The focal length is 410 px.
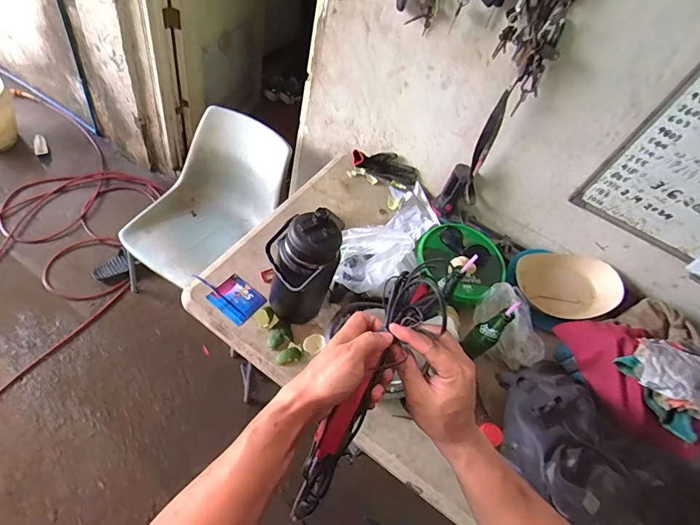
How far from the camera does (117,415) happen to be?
1.40 m

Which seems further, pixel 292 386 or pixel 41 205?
pixel 41 205

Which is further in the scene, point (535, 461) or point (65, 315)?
point (65, 315)

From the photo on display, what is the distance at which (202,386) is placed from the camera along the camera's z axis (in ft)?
5.06

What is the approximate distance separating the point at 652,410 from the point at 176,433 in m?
1.39

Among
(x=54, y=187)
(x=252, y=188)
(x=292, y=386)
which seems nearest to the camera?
(x=292, y=386)

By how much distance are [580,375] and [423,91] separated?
810 mm

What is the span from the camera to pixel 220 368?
1601 mm

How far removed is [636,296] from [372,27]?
1029 millimetres

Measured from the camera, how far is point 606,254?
120.2 cm

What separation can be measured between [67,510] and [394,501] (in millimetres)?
1052

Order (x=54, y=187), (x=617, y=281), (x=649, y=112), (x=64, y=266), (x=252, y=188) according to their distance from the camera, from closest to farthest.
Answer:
(x=649, y=112), (x=617, y=281), (x=252, y=188), (x=64, y=266), (x=54, y=187)

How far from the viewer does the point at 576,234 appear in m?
1.20

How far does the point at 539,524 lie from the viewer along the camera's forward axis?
43.0 cm

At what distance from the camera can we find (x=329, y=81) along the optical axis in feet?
4.15

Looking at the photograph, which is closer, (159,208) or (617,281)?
(617,281)

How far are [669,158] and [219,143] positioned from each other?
1.28 metres

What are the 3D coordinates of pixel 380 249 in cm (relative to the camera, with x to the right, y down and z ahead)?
(6.9, -3.2, 102.5)

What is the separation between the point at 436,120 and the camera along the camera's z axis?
1.19 m

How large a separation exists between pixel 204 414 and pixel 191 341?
0.30 meters

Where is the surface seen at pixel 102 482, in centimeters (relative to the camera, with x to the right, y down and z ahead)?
(-83.4, 74.0, 128.6)

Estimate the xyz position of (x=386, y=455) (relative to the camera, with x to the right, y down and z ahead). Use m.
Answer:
(0.070, 0.391, 0.845)

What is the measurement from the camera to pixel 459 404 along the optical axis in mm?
439
